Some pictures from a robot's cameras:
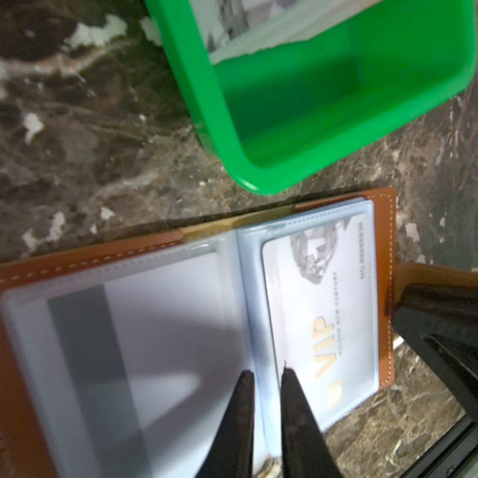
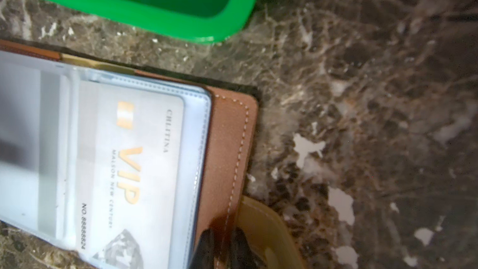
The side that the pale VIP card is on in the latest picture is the left.
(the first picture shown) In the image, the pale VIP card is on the right.
